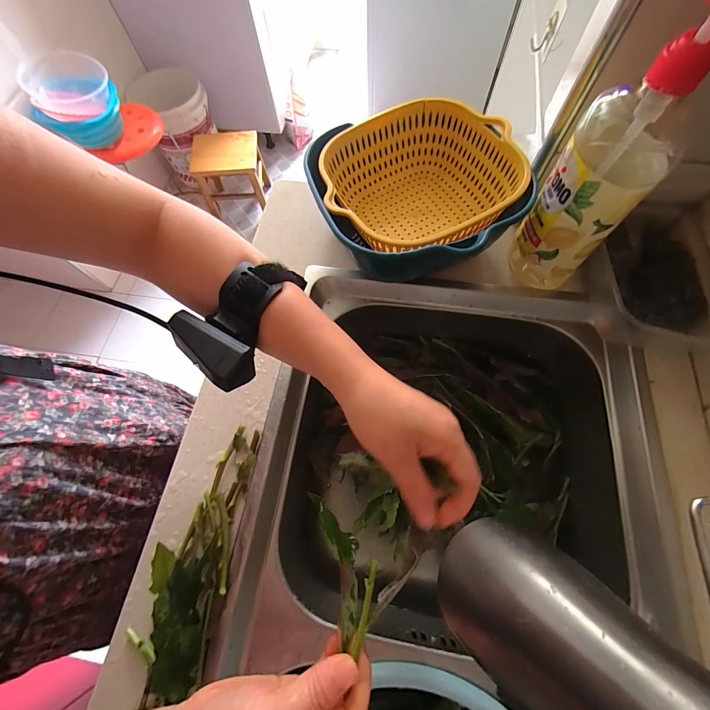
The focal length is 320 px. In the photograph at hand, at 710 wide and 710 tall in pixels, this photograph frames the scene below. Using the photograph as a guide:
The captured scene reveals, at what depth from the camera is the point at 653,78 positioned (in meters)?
0.251

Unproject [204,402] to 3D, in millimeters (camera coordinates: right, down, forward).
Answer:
(-185, 58, 391)

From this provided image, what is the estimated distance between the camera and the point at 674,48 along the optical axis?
23.4 cm

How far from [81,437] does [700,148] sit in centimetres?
76.5

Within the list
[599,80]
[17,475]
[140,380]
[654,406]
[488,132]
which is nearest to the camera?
[17,475]

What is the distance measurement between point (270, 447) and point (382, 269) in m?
0.250

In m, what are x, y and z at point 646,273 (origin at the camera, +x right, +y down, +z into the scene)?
(0.363, -0.102, 0.397)

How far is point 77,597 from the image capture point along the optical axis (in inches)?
14.16

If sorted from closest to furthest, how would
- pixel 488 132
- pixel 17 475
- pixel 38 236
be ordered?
1. pixel 38 236
2. pixel 17 475
3. pixel 488 132

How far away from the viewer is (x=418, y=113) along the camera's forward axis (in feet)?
1.497

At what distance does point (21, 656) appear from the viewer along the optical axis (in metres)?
0.333

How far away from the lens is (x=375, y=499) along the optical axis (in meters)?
0.433

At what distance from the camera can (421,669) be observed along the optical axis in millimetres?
297

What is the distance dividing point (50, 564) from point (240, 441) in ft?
0.658

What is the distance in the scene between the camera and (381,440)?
8.39 inches

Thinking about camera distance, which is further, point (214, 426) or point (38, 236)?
point (214, 426)

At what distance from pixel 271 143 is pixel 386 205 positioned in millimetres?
1651

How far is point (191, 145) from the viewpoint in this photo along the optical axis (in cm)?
144.3

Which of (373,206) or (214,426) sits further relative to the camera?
(373,206)

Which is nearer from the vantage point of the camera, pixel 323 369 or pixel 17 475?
pixel 323 369

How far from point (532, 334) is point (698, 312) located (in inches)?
6.89

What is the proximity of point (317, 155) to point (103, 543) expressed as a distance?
0.540 m

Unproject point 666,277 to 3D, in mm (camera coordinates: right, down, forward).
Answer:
(368, -92, 377)
